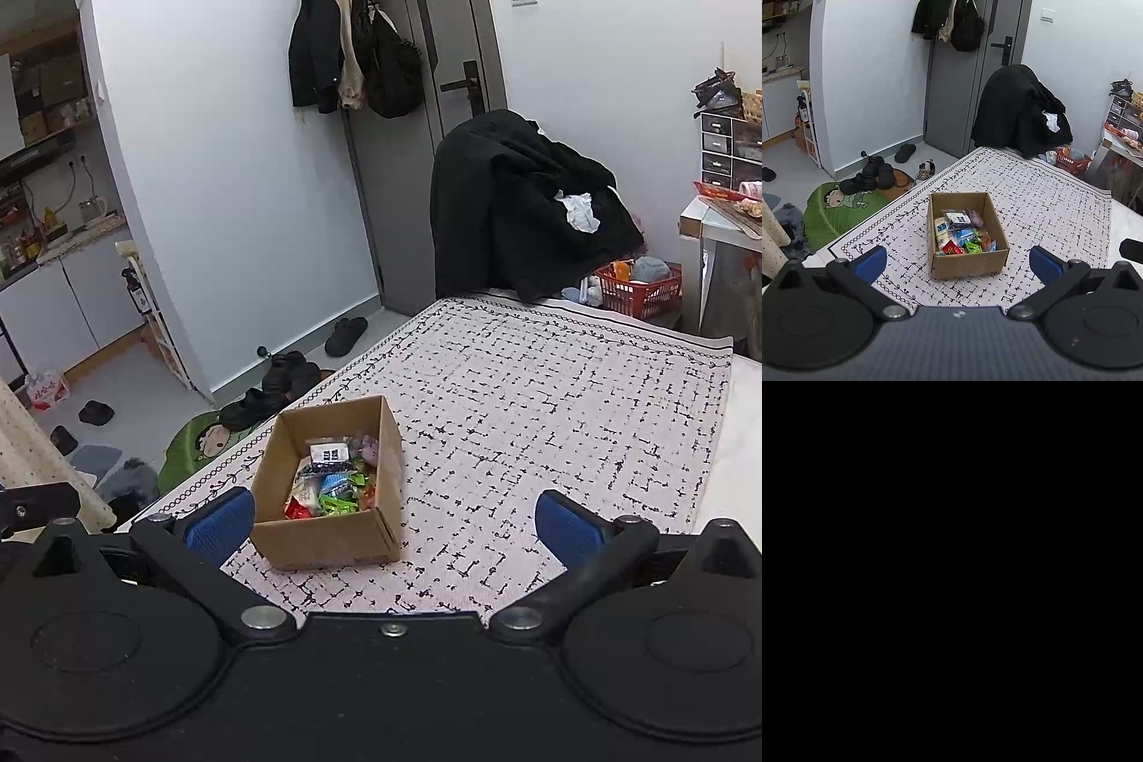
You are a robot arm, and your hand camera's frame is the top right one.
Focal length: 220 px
The estimated distance from the open cardboard box at pixel column 970, row 265 to the red basket at pixel column 1072, row 161 is 713 mm.
The distance from the camera to the patterned cloth at pixel column 1049, row 211 comes out to 660 mm.
Checking the open cardboard box at pixel column 970, row 265 against pixel column 778, row 214, the one with less depth is the open cardboard box at pixel column 970, row 265.
Pixel column 839, row 341 has a depth from the camera of 42 mm.
The straight-line distance between the green mat at pixel column 843, row 211 and the patterned cloth at pixel column 1049, row 211 is 1102 mm.
Between the green mat at pixel column 843, row 211 and the red basket at pixel column 1072, row 161, the object deeper in the scene is the green mat.
In the real scene, pixel column 1080, row 46 and pixel column 839, row 341 are separated by 1426 mm, point to point.
Comparing how far pixel column 917, row 118 and pixel column 831, row 81 are from the camera, the farther is pixel column 917, row 118.
